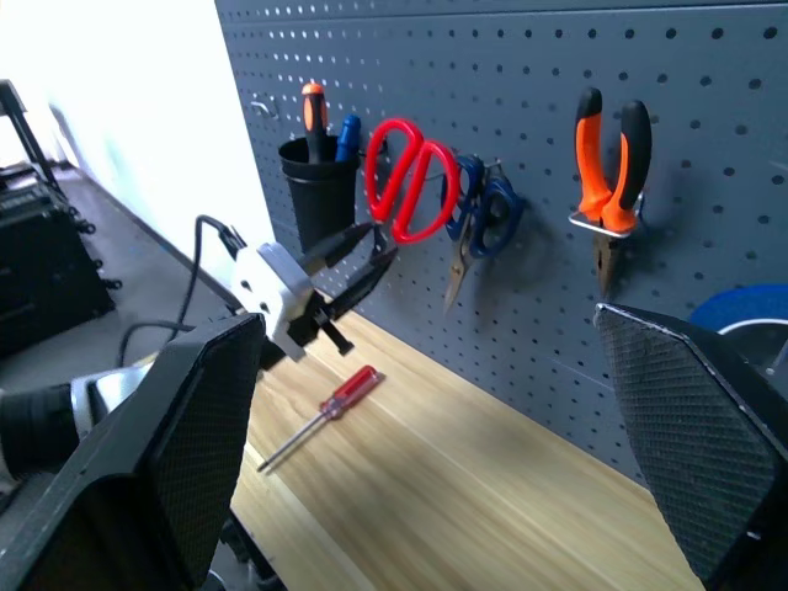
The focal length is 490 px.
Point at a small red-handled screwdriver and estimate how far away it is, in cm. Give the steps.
Location: (346, 397)
Edge pixels: (264, 468), (376, 370)
Size in pixels = √((376 − 264)² + (468 − 370)²) = 149 px
Physical size ≈ 17.3 cm
Distance = focal length × physical size / size in pixels = 490 × 17.3 / 149 = 56.9 cm
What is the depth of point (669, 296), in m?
0.34
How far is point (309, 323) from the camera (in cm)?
37.3
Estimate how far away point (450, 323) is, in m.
0.59
